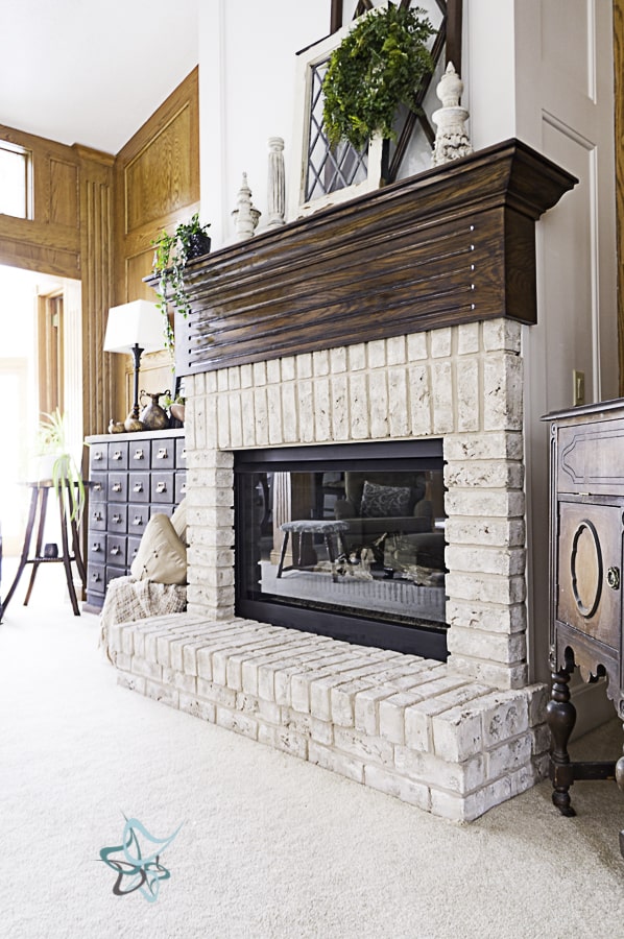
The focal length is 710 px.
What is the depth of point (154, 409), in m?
3.965
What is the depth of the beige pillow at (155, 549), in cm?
311.9
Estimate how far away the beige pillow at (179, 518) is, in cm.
326.4
